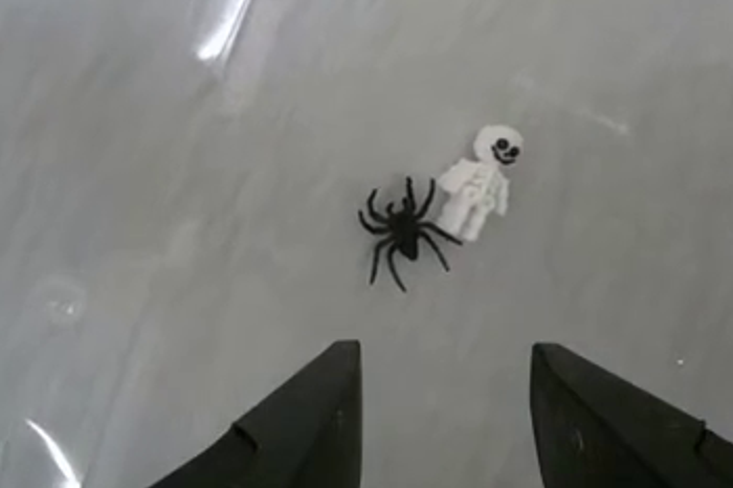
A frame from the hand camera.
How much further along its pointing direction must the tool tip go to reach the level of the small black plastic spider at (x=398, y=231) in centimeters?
9.1 cm

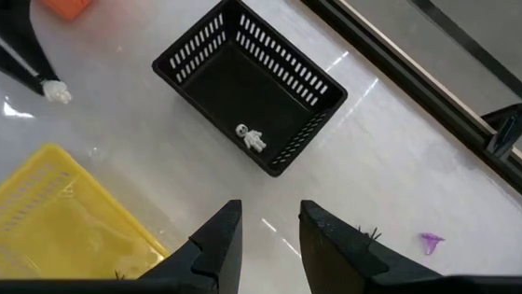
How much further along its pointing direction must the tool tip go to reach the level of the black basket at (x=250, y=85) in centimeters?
25.1 cm

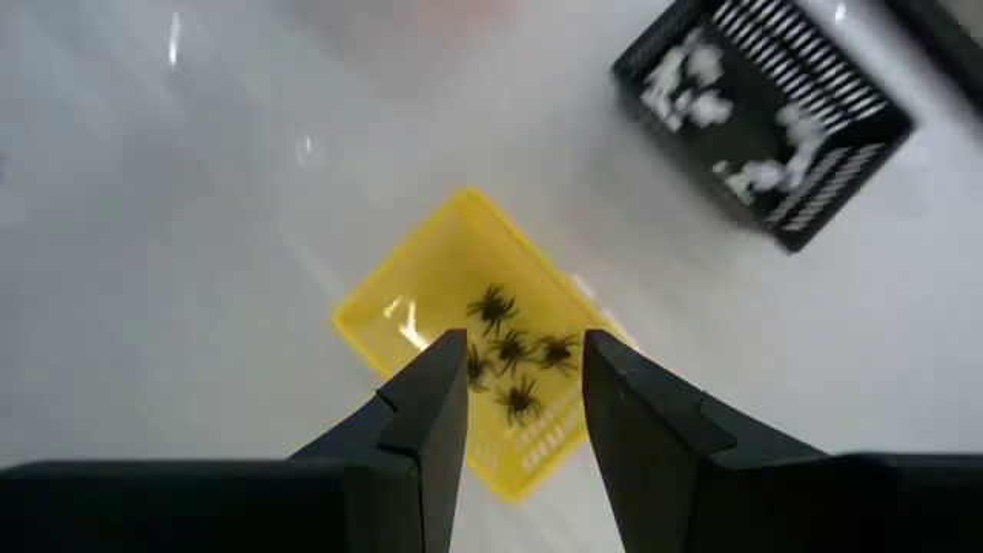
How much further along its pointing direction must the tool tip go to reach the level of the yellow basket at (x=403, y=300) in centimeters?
21.2 cm

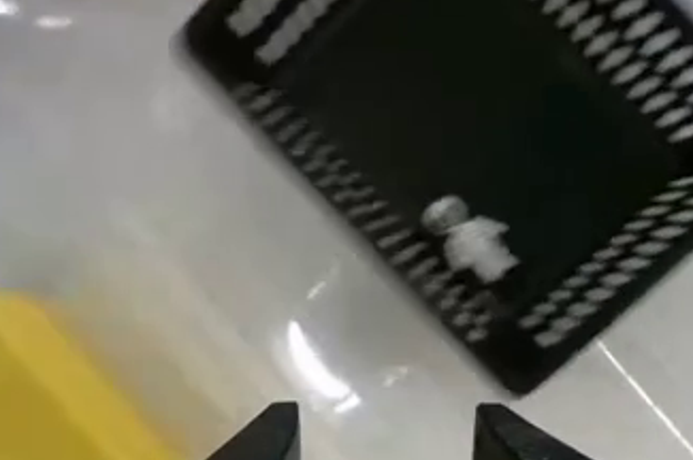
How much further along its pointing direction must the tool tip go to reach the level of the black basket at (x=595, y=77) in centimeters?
16.2 cm

